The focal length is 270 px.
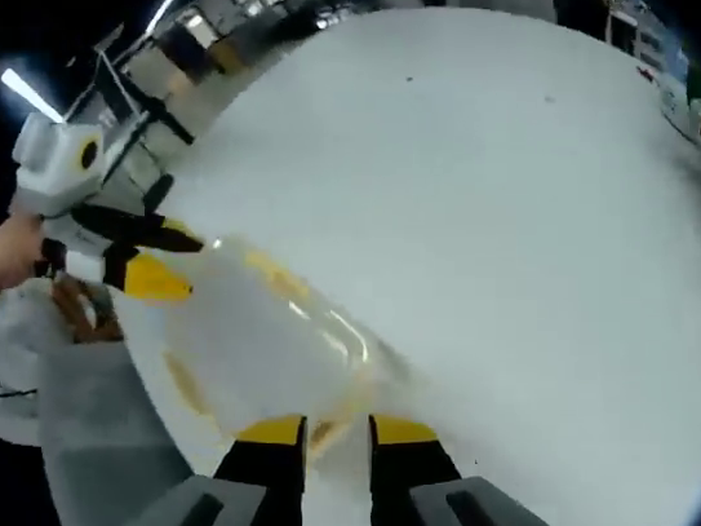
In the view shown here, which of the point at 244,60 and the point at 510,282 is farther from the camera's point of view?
the point at 244,60

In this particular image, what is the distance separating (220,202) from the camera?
0.38 m

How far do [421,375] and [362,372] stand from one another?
0.05 meters

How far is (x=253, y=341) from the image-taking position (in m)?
0.24

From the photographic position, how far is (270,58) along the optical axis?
3239 mm

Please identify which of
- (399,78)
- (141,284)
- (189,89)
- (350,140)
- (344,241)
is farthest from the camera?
(189,89)

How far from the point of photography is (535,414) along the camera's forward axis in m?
0.14

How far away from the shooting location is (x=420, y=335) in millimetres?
198

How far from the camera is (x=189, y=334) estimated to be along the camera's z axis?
11.00 inches

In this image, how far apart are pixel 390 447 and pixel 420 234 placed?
0.19 m

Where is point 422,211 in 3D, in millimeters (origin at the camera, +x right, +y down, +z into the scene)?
(67, -49, 246)

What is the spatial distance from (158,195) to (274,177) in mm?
341

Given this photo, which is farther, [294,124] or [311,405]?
[294,124]

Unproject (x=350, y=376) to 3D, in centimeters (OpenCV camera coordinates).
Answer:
(0.1, 8.8, 20.1)

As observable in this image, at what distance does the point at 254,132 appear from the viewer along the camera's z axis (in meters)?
0.45

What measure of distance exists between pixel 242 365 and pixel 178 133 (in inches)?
33.32

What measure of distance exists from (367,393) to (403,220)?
0.504 feet

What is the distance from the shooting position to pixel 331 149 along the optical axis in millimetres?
334

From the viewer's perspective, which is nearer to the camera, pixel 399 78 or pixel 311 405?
pixel 311 405

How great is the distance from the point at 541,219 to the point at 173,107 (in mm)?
6029

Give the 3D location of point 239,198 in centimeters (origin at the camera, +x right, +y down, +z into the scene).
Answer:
(-15.5, -9.4, 35.8)

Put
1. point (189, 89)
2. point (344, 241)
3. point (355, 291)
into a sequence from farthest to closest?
point (189, 89), point (344, 241), point (355, 291)

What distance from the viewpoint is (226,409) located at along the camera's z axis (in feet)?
0.72
